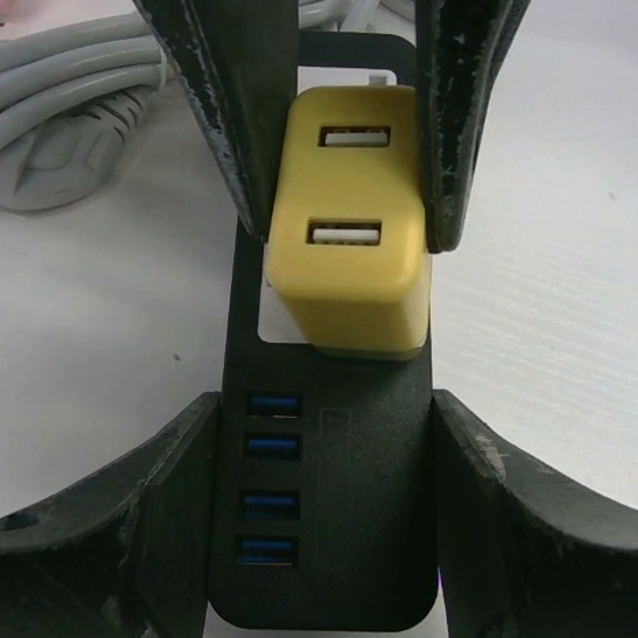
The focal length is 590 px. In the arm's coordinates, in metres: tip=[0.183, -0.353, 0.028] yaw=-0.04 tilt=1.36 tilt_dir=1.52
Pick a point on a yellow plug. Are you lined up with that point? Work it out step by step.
Yellow plug: at (349, 260)
Spot straight below the gripper: (327, 404)
Offset right in the picture ≈ 0.001 m
Offset up in the picture ≈ 0.001 m
Picture right, in the arm's axes = (cos(yaw), sin(yaw)) = (cos(-0.04), sin(-0.04)) = (0.999, -0.040)
Picture up, in the arm's axes = (-sin(yaw), cos(yaw)) = (0.040, 0.999)
Move = offset right × picture right + offset up × picture up = 0.001 × (0.999, -0.040) + 0.001 × (0.040, 0.999) = (0.001, 0.001) m
Goal = tip + move = (0.183, -0.353) + (0.001, 0.001) = (0.184, -0.352) m
Distance to move = √(0.001² + 0.001²) = 0.001 m
Lined up (within 0.02 m)? 0.001 < 0.02, so yes
